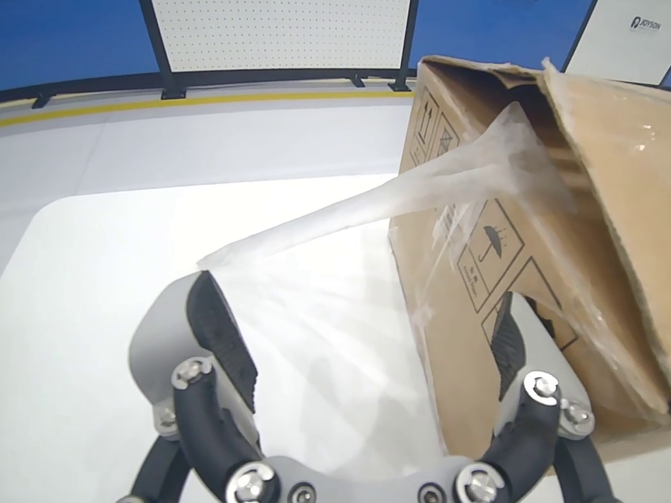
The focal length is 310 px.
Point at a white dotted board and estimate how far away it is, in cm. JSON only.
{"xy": [333, 10], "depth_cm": 175.5}
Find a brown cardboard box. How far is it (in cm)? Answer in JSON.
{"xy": [652, 281], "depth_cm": 8.3}
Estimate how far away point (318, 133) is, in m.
1.73
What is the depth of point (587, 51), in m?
2.42
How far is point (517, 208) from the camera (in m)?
0.11
